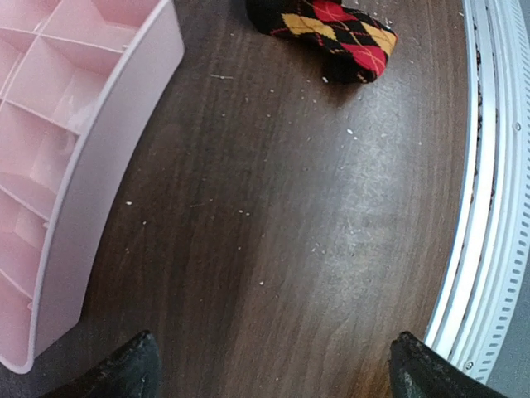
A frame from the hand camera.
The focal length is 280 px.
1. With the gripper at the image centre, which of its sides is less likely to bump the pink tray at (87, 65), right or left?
right
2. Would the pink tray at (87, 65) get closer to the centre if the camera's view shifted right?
no
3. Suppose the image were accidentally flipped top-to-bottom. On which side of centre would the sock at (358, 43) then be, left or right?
right
